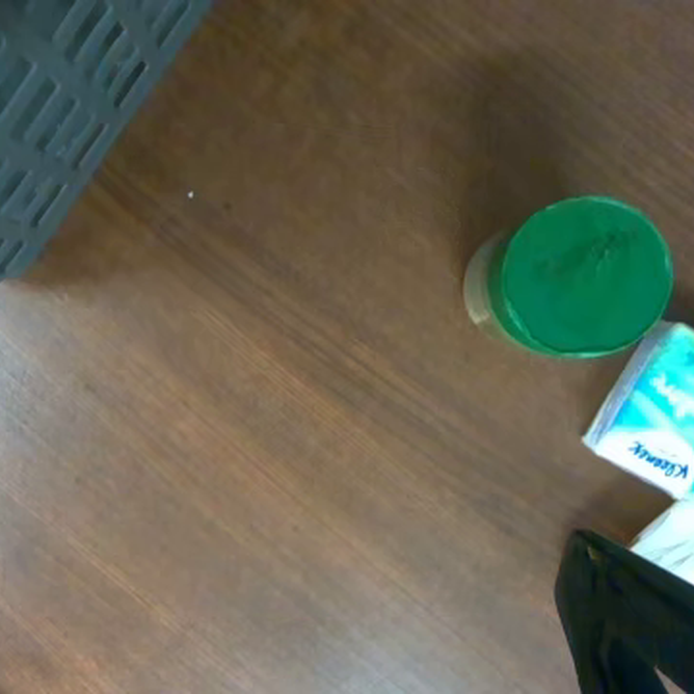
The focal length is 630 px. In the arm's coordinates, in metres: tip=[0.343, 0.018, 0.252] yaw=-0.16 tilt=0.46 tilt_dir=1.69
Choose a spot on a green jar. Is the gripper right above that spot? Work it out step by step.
Green jar: at (567, 282)
Going straight down, the gripper lands at: (316, 400)
Error right in the image ≈ 0.105 m
Error up in the image ≈ 0.058 m
Image right, in the arm's axes = (cos(yaw), sin(yaw)) = (cos(-0.16), sin(-0.16)) = (0.987, -0.159)
Image up, in the arm's axes = (-sin(yaw), cos(yaw)) = (0.159, 0.987)
Move = error right × image right + error up × image up = 0.105 × (0.987, -0.159) + 0.058 × (0.159, 0.987) = (0.113, 0.041) m
Target = tip + move = (0.343, 0.018) + (0.113, 0.041) = (0.456, 0.059) m
Distance to move = √(0.113² + 0.041²) = 0.120 m
Lined up (within 0.02 m)? 0.120 ≥ 0.02, so no
